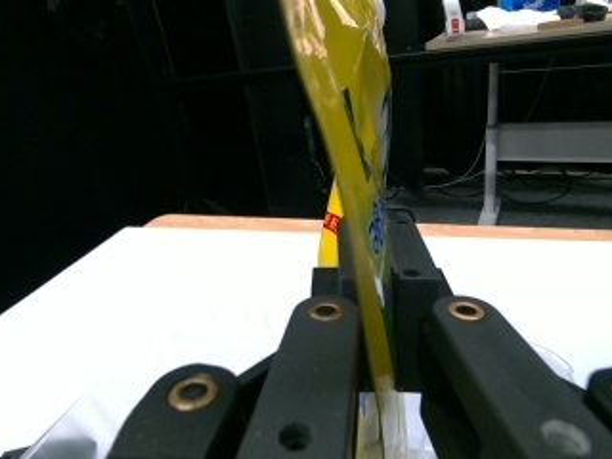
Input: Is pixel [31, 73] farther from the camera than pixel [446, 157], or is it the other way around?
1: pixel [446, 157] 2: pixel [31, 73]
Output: 1
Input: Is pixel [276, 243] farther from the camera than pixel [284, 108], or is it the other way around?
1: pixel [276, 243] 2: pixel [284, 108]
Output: 2
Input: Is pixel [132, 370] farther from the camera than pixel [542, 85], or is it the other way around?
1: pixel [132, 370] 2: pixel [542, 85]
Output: 2
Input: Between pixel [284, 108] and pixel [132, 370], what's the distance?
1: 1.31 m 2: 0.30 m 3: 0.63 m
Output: 1
